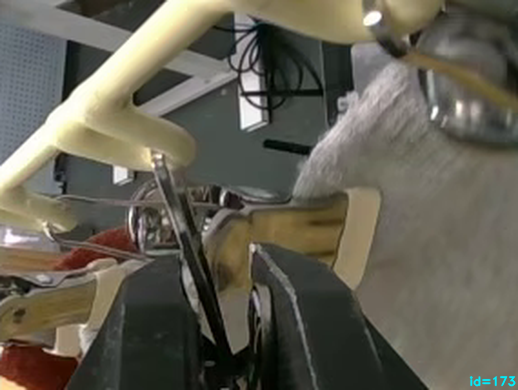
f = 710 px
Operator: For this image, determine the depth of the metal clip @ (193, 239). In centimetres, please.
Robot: about 9.3 cm
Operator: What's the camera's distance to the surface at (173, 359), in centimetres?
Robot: about 7.1 cm
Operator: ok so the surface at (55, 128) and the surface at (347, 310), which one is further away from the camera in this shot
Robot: the surface at (55, 128)
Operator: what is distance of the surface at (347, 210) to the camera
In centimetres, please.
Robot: about 13.0 cm
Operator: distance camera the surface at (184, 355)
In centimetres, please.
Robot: about 7.2 cm
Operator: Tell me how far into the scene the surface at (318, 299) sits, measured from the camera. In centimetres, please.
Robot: about 8.1 cm
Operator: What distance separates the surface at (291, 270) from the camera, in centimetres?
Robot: about 8.7 cm
